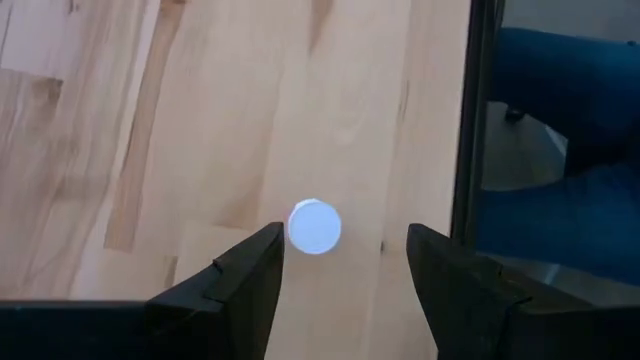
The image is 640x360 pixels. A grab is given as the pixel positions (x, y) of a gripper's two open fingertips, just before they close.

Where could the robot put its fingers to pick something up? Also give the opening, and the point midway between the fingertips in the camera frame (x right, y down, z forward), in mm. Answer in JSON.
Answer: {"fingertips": [[294, 266], [319, 184]], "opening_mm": 48, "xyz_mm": [-8, 24, 183]}

